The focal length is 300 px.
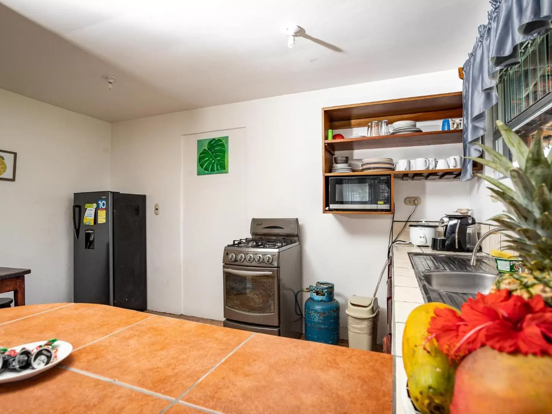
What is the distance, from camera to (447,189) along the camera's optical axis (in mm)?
2704

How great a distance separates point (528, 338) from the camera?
1.09ft

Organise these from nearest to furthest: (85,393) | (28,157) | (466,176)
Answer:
(85,393), (466,176), (28,157)

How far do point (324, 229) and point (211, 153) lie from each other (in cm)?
161

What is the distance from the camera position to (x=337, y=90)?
304cm

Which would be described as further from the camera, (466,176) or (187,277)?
(187,277)

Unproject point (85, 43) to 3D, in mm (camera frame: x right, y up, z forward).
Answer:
(-1399, 1200, 2185)

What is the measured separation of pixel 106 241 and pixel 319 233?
235cm

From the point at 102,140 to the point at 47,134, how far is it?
701mm

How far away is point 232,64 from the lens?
256 cm

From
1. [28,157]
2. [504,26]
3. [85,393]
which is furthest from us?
[28,157]

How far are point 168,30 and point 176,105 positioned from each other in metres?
1.53

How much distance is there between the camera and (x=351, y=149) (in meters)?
3.00

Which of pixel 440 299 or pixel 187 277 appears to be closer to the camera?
pixel 440 299

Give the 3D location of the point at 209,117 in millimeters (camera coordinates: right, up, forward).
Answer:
(-800, 1080, 3583)

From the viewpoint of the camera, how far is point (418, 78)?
2775mm

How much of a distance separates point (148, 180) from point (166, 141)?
564mm

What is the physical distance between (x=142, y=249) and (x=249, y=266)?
1.88 metres

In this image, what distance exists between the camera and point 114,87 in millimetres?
2965

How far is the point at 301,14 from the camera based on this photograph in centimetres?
191

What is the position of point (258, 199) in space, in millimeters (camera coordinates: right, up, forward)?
(-194, 82, 3322)

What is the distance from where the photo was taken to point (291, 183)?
3.19 metres

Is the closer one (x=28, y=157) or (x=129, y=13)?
(x=129, y=13)
